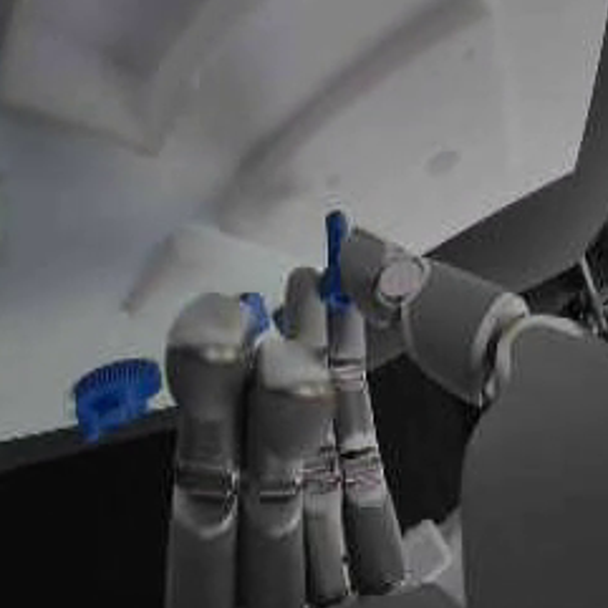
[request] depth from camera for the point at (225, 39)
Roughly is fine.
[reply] It's about 8 cm away.
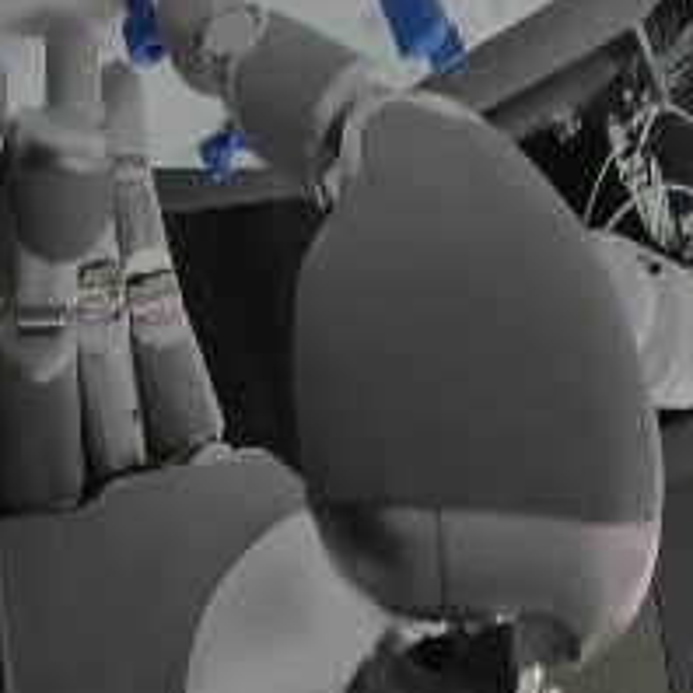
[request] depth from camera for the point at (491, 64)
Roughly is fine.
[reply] It's about 44 cm away.
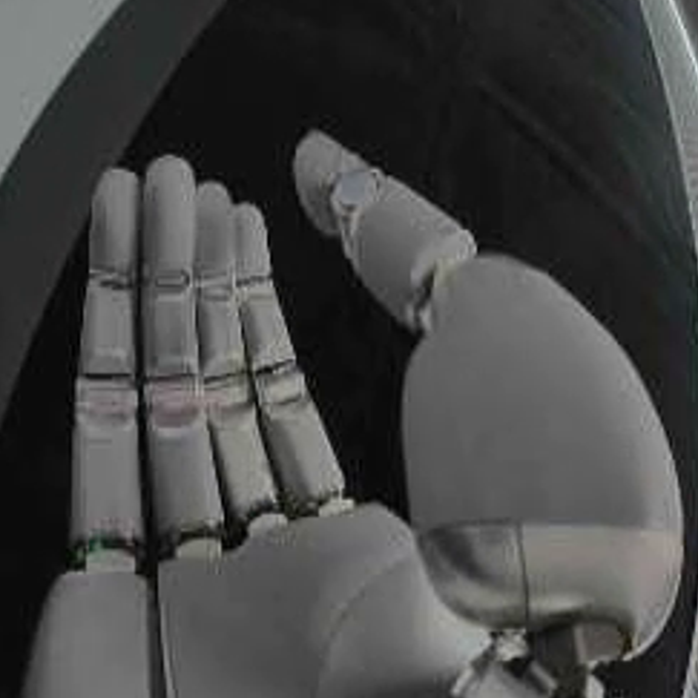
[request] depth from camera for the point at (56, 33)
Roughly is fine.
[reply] It's about 14 cm away.
